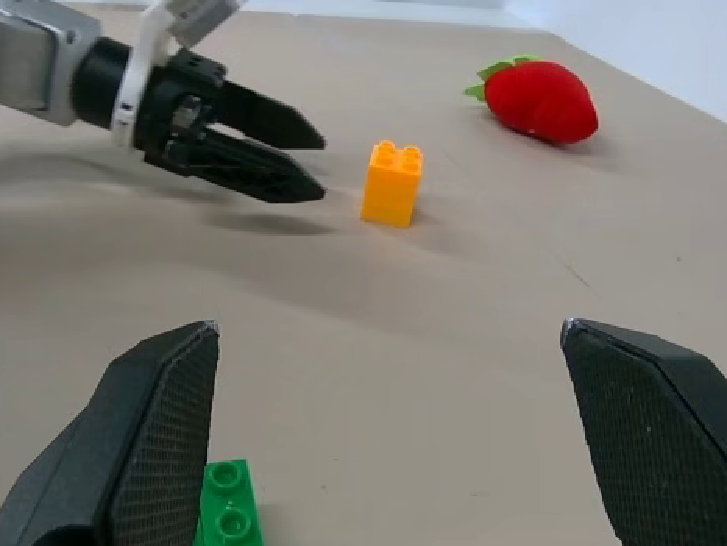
<question>Figure out the length of the red strawberry near (x=539, y=99). Answer in cm.</question>
<answer>9.3 centimetres.</answer>
<question>Figure out the length of the yellow-orange cube near (x=393, y=169). Answer in cm.</question>
<answer>4.3 centimetres.</answer>
<question>How far is the yellow-orange cube near (x=393, y=169) from me, looking through this camera? Answer in cm.</question>
<answer>35.0 centimetres.</answer>
<question>How wide does the hand have to open to take the yellow-orange cube near (x=393, y=169)? Answer in cm.</question>
<answer>2.9 centimetres.</answer>
<question>need width of the red strawberry near (x=539, y=99)
Answer in cm.</question>
<answer>5.8 centimetres.</answer>
